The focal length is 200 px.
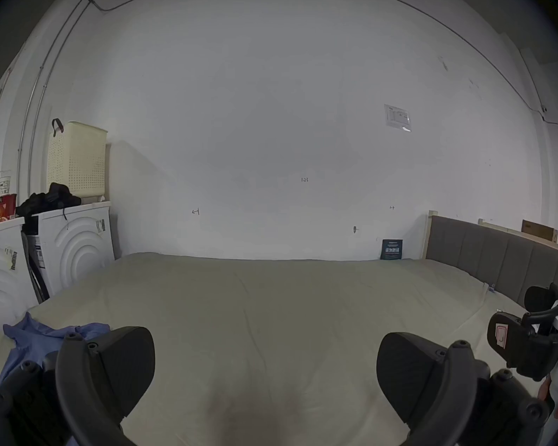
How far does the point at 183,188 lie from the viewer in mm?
1108

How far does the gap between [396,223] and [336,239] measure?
17.90 inches

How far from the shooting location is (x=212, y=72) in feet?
3.331

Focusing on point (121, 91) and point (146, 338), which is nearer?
point (146, 338)

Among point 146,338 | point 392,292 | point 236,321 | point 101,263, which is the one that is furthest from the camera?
point 101,263

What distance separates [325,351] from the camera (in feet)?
1.323

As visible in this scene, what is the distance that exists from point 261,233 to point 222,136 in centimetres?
62.7

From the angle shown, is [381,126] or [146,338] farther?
[381,126]

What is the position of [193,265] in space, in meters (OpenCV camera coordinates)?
(-0.444, 0.218, 0.953)

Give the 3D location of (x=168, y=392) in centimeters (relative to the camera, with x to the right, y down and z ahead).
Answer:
(-20.7, 31.8, 24.3)

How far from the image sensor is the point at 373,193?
1176 mm

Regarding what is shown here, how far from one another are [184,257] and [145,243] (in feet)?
1.155

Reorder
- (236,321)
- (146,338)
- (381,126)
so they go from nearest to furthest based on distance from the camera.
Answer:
(146,338)
(236,321)
(381,126)

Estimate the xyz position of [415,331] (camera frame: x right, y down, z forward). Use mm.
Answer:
(411, 310, 444)

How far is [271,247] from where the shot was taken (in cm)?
118.2

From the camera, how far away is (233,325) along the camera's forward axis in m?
0.493

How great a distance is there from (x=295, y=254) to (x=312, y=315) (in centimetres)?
64.1

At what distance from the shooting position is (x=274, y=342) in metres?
0.435

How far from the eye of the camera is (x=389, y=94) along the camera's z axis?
1.089 m

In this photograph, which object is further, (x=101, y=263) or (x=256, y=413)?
(x=101, y=263)

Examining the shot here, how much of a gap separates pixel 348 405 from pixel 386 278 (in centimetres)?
72.6

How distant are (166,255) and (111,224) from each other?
1.787 ft

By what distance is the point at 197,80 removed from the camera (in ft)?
3.337
